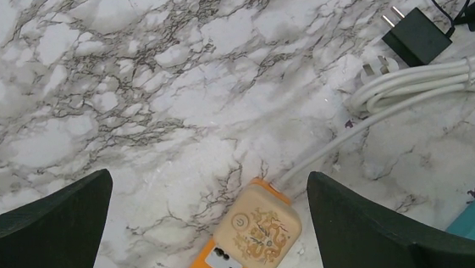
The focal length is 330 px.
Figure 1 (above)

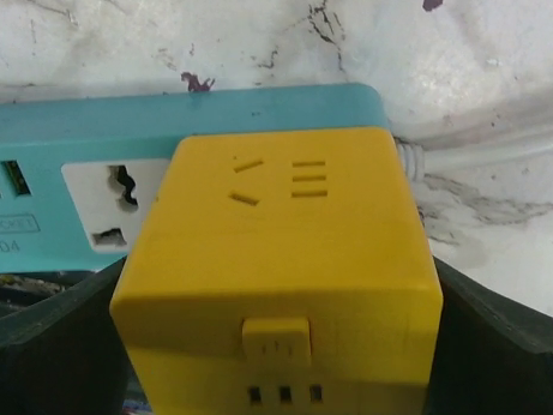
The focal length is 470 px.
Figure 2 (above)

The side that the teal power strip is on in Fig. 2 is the left.
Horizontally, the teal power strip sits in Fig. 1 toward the right.
